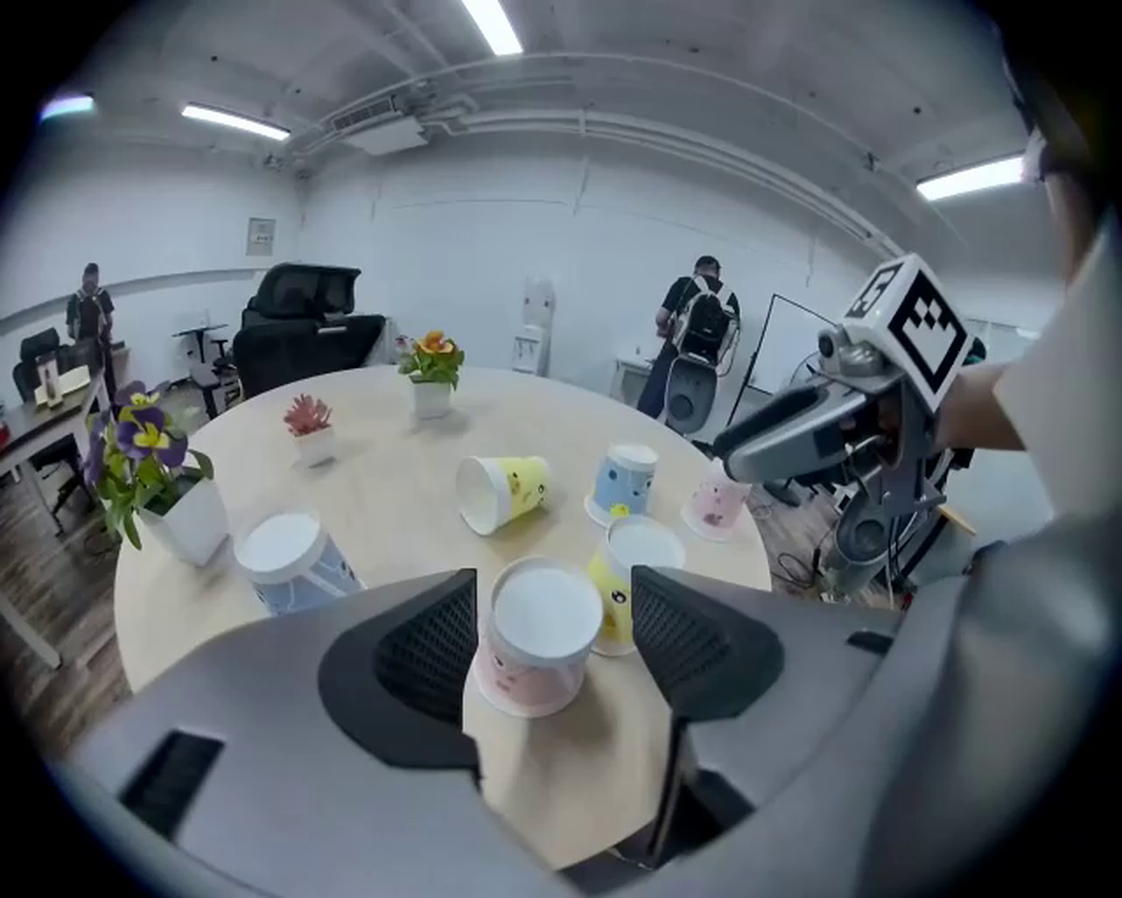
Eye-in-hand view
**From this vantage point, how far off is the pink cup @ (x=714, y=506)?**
Somewhere near 278 millimetres.

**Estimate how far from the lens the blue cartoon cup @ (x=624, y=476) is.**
Close to 262 millimetres.

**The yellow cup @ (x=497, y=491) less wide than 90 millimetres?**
Yes

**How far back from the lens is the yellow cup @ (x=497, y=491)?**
I'd say 216 millimetres.

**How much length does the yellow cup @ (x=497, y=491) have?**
I'd guess 90 millimetres.

